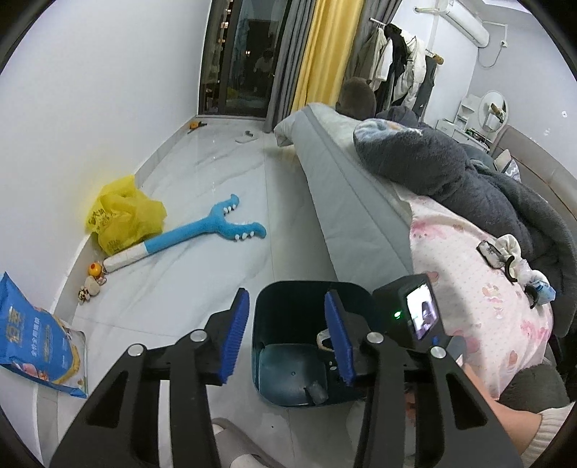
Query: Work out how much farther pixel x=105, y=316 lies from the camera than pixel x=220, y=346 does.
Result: It's 411 mm deeper.
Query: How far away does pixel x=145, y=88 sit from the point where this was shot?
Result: 771 mm, roughly.
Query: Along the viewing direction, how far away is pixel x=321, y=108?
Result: I'd estimate 1007 mm.
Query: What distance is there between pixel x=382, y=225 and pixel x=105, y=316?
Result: Looks like 800 mm.
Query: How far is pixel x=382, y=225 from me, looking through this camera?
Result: Depth: 399 mm.
